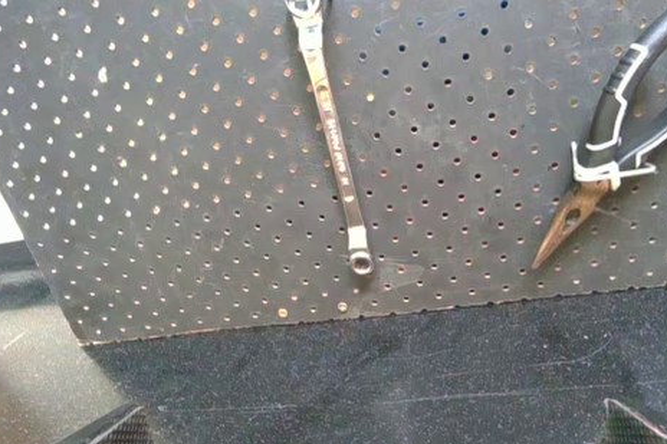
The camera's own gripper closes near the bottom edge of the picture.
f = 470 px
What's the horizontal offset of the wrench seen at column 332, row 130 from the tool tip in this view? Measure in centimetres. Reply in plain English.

The lateral shift required before the jaws line up with the wrench seen at column 332, row 130 is 3.8 cm to the left.

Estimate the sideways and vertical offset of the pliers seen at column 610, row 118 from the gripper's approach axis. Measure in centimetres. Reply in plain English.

Aligning the claw with the pliers seen at column 610, row 118 in the tool frame takes 12.9 cm to the right and 2.7 cm up.

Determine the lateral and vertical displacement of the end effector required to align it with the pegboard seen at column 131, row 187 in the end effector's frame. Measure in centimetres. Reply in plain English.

The in-plane displacement from the gripper axis to the pegboard seen at column 131, row 187 amounts to 19.8 cm to the left and 3.6 cm down.

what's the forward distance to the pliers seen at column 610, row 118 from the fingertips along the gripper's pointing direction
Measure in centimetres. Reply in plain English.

The axial distance from the jaws to the pliers seen at column 610, row 118 is 21.8 cm.

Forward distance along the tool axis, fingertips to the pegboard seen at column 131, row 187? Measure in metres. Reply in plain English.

The axial distance from the jaws to the pegboard seen at column 131, row 187 is 0.262 m.

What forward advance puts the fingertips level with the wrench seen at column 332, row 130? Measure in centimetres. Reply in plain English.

Ignoring sideways offset, the wrench seen at column 332, row 130 is ahead of the fingertips along the gripper's pointing direction by 24.3 cm.

